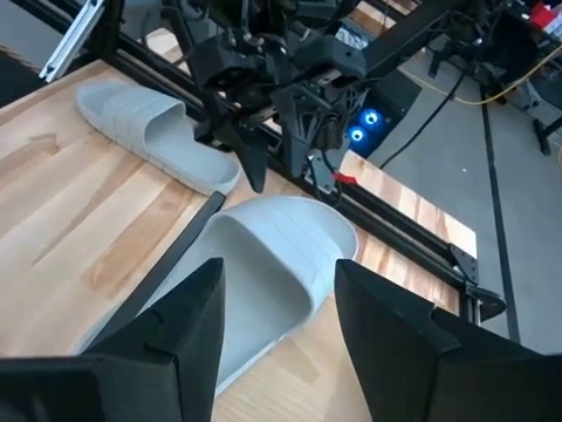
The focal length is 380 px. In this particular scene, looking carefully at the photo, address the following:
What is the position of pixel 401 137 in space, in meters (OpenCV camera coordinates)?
(0.851, -0.523, 2.779)

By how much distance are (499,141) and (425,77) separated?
2.898 ft

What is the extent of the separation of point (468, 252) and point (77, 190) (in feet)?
2.208

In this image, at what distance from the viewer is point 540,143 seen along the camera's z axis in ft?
13.143

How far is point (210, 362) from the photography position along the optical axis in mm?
80

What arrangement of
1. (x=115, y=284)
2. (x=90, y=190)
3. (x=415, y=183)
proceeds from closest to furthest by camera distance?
(x=115, y=284)
(x=90, y=190)
(x=415, y=183)

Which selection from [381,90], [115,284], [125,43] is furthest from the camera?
[381,90]

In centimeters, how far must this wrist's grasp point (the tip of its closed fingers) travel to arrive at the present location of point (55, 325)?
34.4

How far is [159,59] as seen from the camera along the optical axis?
2.121 feet

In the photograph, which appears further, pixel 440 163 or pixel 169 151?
pixel 440 163

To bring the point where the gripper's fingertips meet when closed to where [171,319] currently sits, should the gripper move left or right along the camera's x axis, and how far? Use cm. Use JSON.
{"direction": "left", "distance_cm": 2.2}

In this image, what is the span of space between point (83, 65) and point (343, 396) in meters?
0.608

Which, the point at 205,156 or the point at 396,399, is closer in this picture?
the point at 396,399

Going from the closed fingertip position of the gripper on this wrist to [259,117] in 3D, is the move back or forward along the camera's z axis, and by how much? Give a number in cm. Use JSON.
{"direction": "forward", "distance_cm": 27.9}

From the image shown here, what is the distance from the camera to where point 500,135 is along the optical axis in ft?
12.071

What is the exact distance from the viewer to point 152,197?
1.619 ft

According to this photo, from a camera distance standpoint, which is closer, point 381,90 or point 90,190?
point 90,190

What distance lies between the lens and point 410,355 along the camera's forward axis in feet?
0.235

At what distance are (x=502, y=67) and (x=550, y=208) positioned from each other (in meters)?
1.574

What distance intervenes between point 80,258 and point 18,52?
180.6cm

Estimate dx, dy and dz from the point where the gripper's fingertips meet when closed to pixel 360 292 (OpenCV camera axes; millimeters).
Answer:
(16, 2, -17)

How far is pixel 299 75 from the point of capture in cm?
34.6

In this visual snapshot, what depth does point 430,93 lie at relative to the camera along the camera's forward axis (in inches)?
139.62

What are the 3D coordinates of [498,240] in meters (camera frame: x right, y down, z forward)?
(1.390, 0.191, 2.539)

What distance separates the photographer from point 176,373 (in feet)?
0.181

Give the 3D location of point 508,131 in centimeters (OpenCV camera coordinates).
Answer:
(220.2, -76.8, 382.8)

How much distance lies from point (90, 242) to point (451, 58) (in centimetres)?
458.3
